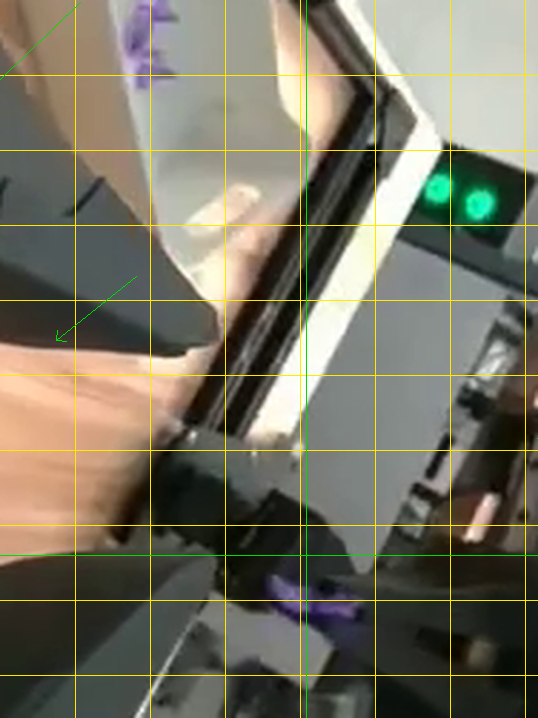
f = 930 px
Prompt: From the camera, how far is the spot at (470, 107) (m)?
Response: 2.941 m.

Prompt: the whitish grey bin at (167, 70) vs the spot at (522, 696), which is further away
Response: The whitish grey bin at (167, 70).

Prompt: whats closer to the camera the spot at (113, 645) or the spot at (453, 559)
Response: The spot at (113, 645).

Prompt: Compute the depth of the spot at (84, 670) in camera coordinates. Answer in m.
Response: 0.072 m.

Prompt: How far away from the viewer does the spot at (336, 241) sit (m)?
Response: 0.798 m.

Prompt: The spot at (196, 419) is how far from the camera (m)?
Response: 0.758 m.

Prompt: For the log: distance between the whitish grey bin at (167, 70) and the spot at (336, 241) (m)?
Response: 0.268 m.

